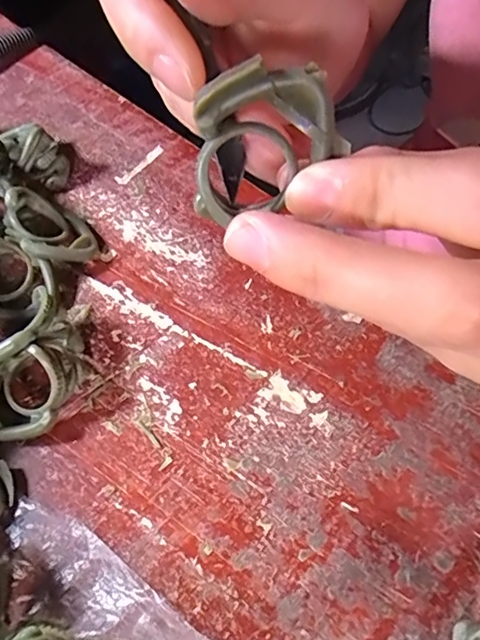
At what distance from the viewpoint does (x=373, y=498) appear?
6.28 inches

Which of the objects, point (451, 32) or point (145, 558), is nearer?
point (145, 558)

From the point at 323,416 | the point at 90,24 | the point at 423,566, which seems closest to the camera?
the point at 423,566

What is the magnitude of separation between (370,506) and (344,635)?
0.04 meters

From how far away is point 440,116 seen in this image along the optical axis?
24.2cm

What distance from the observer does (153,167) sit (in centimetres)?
23.4

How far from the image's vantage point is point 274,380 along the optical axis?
18.1cm

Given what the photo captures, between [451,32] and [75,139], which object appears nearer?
[451,32]

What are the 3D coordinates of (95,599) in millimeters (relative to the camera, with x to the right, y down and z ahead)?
(-43, 82, 146)

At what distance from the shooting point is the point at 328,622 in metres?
0.14

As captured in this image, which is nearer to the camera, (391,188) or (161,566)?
(391,188)

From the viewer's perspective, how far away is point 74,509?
0.16 m

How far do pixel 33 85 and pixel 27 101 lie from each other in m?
0.01

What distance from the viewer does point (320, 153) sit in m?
0.11

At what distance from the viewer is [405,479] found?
16.2 centimetres

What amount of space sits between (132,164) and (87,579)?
0.572 ft

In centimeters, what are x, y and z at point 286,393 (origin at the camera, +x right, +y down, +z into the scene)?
(1.7, 2.6, 17.8)

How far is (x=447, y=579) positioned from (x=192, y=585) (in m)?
0.08

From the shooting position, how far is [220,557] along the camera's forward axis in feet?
0.50

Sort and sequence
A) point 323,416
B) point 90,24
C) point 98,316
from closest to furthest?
point 323,416
point 98,316
point 90,24

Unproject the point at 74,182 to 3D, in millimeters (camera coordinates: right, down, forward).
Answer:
(-76, -63, 229)
